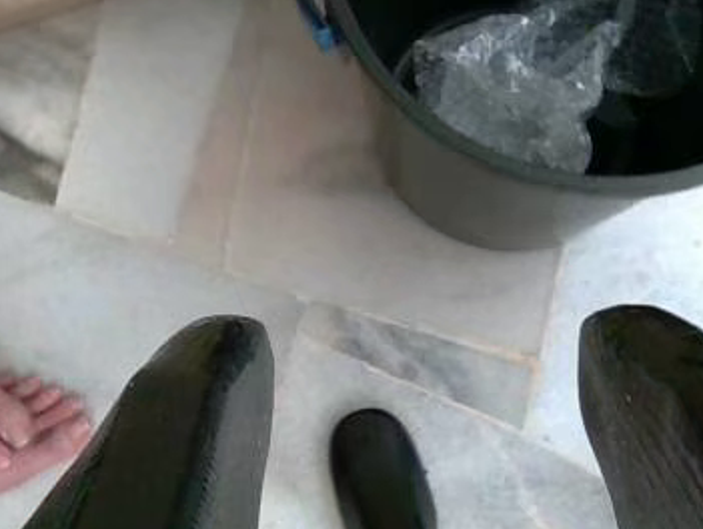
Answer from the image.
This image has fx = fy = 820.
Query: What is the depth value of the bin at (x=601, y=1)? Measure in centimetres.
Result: 59.8 centimetres
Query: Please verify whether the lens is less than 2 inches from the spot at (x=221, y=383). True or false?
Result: false
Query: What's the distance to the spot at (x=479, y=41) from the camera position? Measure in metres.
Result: 0.566 metres
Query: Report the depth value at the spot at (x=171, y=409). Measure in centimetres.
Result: 7.3 centimetres
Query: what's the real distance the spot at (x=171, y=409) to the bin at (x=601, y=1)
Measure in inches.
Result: 23.6 inches
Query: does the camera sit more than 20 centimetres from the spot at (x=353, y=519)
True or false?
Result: true
